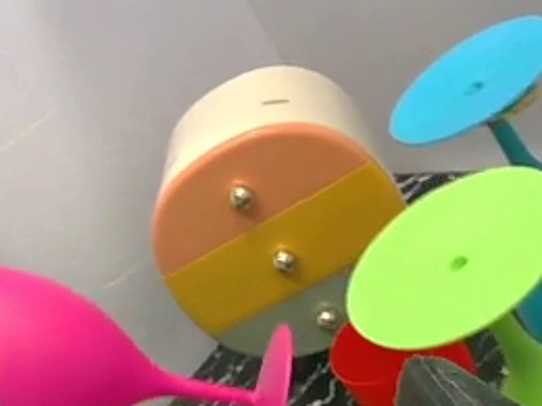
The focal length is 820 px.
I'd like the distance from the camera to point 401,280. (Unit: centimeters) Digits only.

26.2

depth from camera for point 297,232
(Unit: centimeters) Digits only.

72.9

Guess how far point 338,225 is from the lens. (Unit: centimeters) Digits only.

72.9

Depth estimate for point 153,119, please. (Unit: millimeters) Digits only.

939

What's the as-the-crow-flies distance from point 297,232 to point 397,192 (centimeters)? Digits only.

9.3

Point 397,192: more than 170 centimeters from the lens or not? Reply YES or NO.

NO

